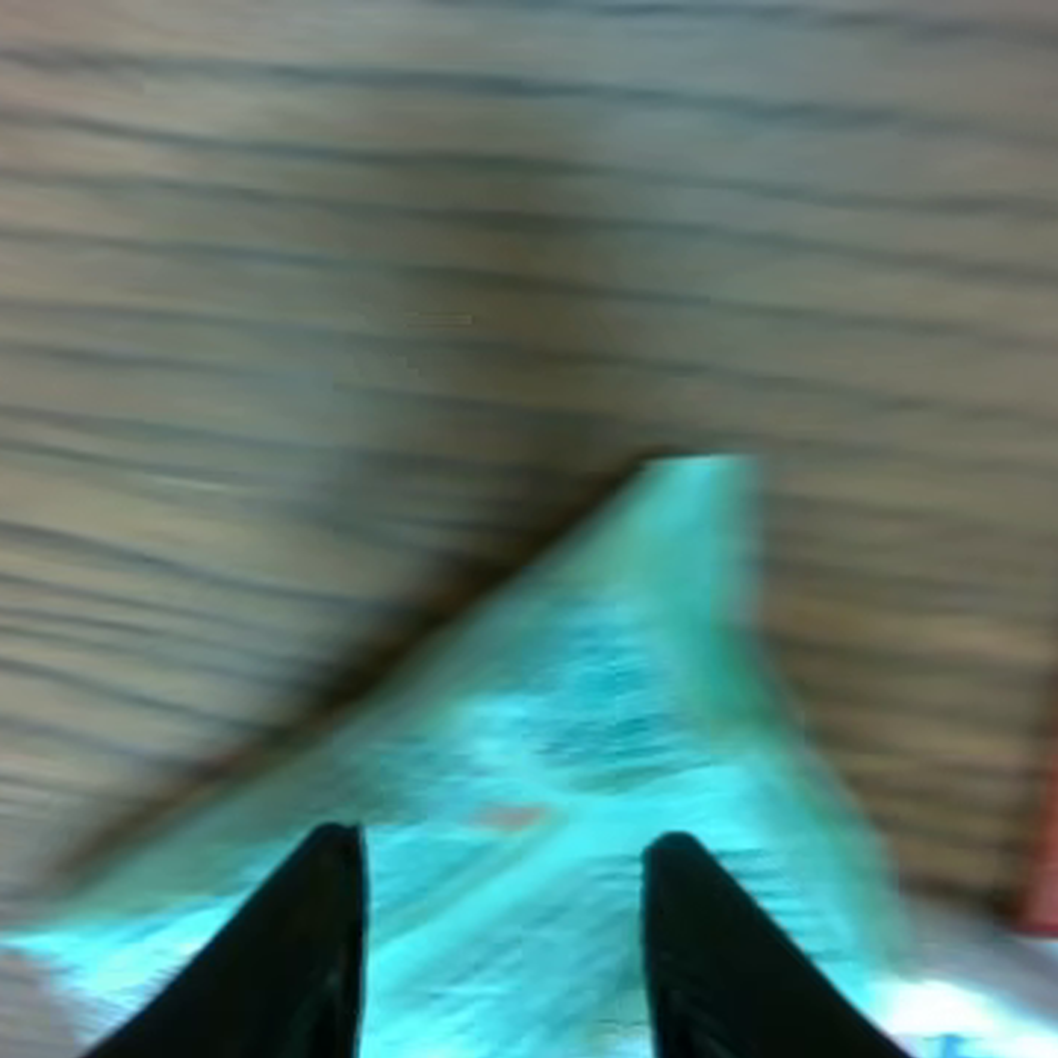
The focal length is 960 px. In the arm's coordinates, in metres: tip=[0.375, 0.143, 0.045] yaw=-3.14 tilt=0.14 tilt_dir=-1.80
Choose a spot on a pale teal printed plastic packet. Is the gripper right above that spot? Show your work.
Pale teal printed plastic packet: at (576, 732)
Going straight down, the gripper lands at: (504, 689)
Offset right in the image ≈ 0.010 m
Offset up in the image ≈ -0.005 m
Image right, in the arm's axes = (cos(yaw), sin(yaw)) = (cos(-3.14), sin(-3.14)) = (-1.000, -0.002)
Image up, in the arm's axes = (-sin(yaw), cos(yaw)) = (0.002, -1.000)
Move = offset right · image right + offset up · image up = 0.010 · (-1.000, -0.002) + (-0.005) · (0.002, -1.000) = (-0.010, 0.005) m
Target = tip + move = (0.375, 0.143) + (-0.010, 0.005) = (0.365, 0.148) m
Distance to move = √((-0.010)² + 0.005²) = 0.011 m
Lined up (within 0.02 m)? 0.011 < 0.02, so yes
